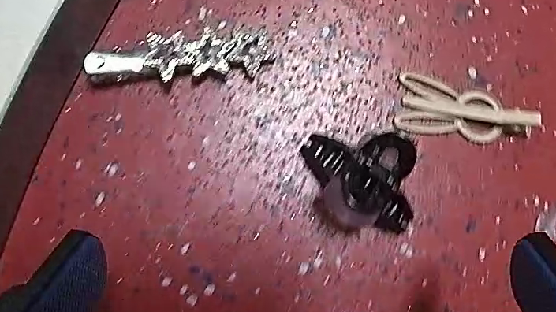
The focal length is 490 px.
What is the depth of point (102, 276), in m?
0.105
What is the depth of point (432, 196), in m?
0.160
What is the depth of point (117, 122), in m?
0.152
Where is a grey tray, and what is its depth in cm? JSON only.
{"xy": [50, 61], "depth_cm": 13.0}
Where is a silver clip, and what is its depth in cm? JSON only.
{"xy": [184, 55], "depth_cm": 15.3}
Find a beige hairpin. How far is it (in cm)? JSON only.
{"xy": [464, 113], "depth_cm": 16.6}
